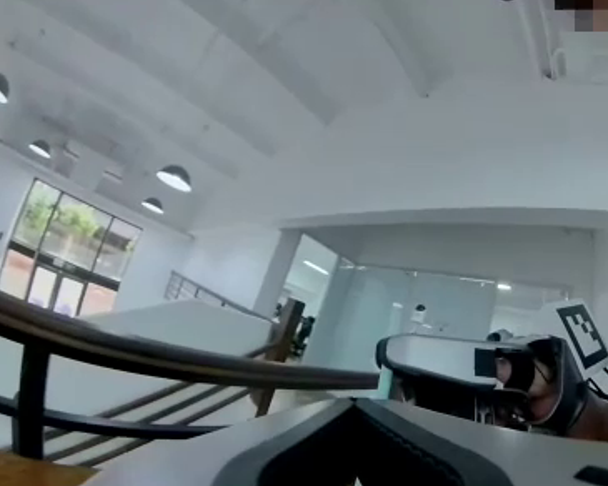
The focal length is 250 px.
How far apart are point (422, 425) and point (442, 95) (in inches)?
109.14

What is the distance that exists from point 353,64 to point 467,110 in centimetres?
133.1

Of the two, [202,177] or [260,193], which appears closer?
[260,193]

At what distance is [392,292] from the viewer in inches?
149.82

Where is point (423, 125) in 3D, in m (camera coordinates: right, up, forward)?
(1.054, 1.110, 2.056)

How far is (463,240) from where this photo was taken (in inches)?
119.55

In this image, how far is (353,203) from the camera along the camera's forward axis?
232.5 centimetres

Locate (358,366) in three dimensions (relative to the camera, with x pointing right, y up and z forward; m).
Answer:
(0.825, -1.958, 3.590)

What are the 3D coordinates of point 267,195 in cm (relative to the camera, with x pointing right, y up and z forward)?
(-54.8, 70.5, 378.1)

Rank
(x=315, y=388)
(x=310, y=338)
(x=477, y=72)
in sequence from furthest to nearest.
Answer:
(x=310, y=338) > (x=477, y=72) > (x=315, y=388)

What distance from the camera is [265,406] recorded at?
2.193 meters

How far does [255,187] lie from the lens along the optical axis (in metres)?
4.268

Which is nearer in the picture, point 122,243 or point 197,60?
point 197,60

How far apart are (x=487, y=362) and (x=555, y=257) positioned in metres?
3.542

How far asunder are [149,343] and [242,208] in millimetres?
3887

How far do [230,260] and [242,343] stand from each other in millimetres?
2206

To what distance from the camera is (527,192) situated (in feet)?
3.827

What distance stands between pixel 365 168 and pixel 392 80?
109.3cm

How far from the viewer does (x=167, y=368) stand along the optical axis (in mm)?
540

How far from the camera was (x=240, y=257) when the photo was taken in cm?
407.8

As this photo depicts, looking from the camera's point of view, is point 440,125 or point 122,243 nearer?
point 440,125

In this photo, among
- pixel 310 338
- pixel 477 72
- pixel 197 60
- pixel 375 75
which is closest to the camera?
pixel 477 72

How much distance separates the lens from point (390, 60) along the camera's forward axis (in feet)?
7.203
